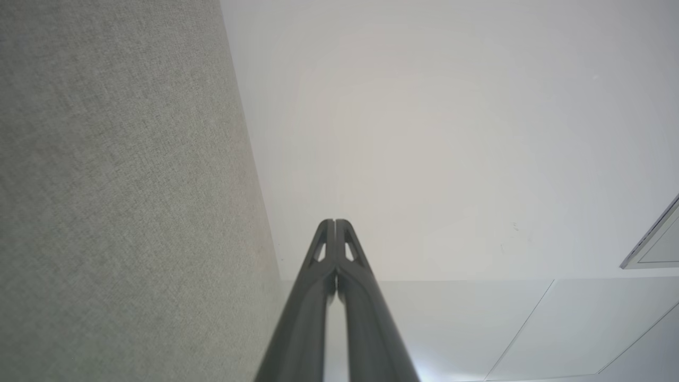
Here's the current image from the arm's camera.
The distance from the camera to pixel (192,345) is 22 cm.
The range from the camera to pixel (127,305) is 16 cm.
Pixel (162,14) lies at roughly 19 cm from the camera.
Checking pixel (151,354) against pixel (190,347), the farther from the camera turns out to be pixel (190,347).
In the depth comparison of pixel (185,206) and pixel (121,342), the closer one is pixel (121,342).
